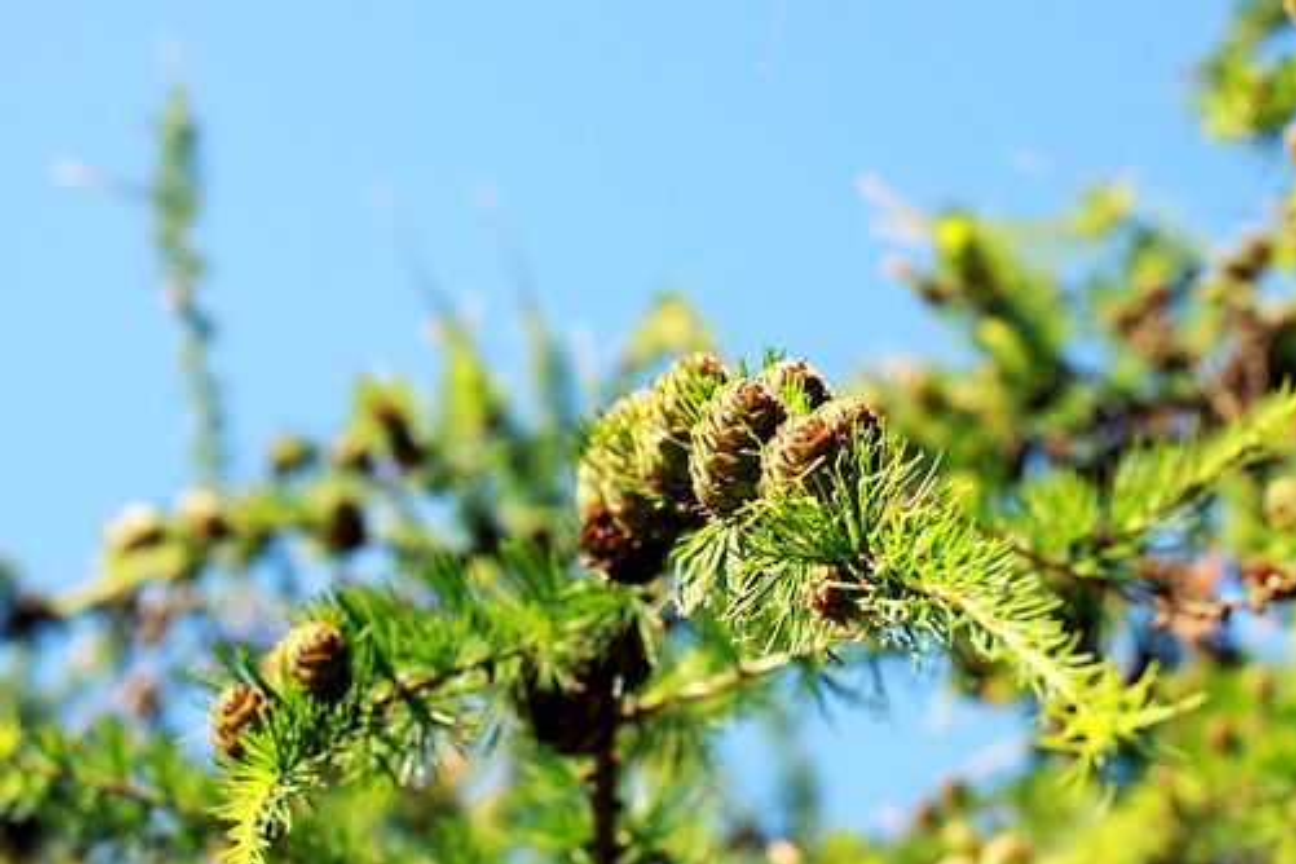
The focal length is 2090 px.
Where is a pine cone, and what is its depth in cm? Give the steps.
Pixel: (676, 428)
Edges: (663, 500), (694, 353)
Apparent size = √((694 - 663)² + (500 - 353)²) = 150 px
Physical size ≈ 3.1 cm
Depth = focal length · physical size / apparent size = 2090 · 3.1 / 150 = 43.2 cm
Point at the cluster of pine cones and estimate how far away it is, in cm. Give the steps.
Pixel: (704, 456)
Edges: (580, 516), (860, 402)
Apparent size = √((860 - 580)² + (516 - 402)²) = 302 px
Physical size ≈ 6.2 cm
Depth = focal length · physical size / apparent size = 2090 · 6.2 / 302 = 42.9 cm
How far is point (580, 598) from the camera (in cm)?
47.4
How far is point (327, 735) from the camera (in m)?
0.438
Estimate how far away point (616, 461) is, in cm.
45.9
